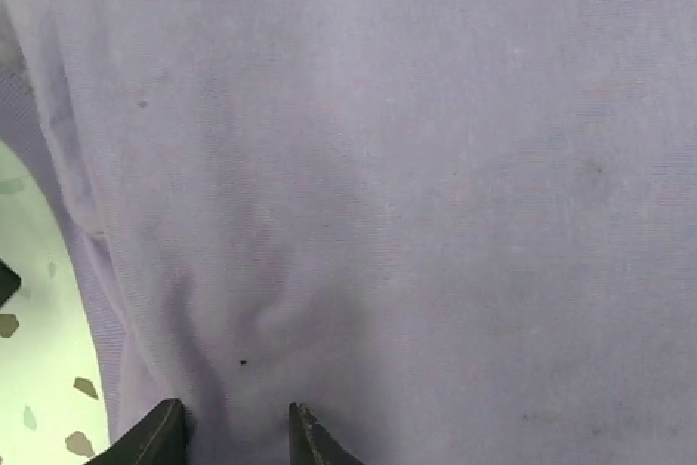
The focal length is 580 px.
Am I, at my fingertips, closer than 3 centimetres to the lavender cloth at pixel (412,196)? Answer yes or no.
no
